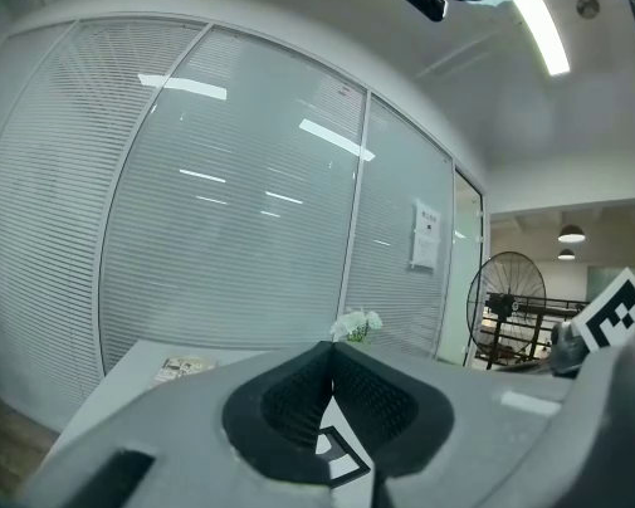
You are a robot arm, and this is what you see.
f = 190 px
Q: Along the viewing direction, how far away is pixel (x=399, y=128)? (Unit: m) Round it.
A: 1.16 m.
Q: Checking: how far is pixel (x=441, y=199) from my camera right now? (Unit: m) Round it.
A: 1.38 m.
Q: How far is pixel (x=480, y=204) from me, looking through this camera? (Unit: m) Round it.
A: 1.93 m.
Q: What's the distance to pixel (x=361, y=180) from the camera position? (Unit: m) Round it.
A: 1.01 m.
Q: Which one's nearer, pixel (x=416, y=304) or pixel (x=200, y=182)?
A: Pixel (x=200, y=182).
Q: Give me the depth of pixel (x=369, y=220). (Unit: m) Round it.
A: 1.04 m.
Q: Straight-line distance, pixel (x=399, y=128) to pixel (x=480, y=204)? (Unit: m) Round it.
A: 1.73 m.
